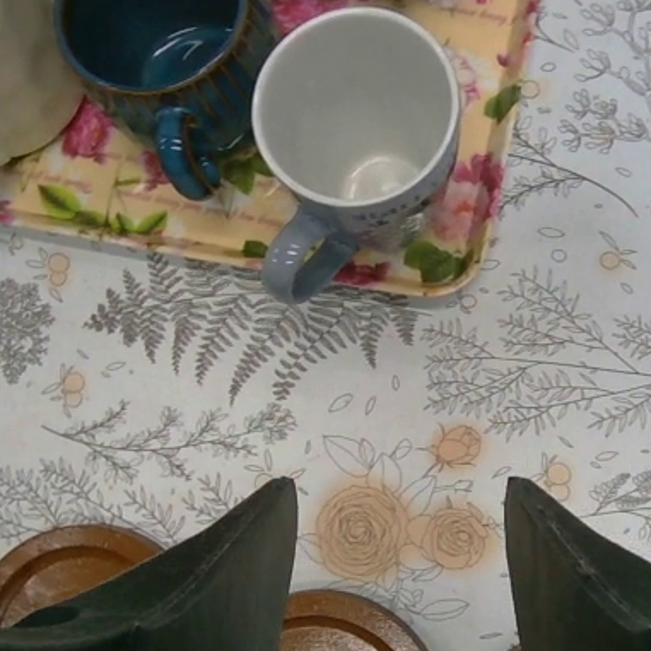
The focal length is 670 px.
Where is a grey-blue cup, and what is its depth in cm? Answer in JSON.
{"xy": [354, 118], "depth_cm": 26.2}
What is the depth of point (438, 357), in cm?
29.9
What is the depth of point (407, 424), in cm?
29.8
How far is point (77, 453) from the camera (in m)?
0.311
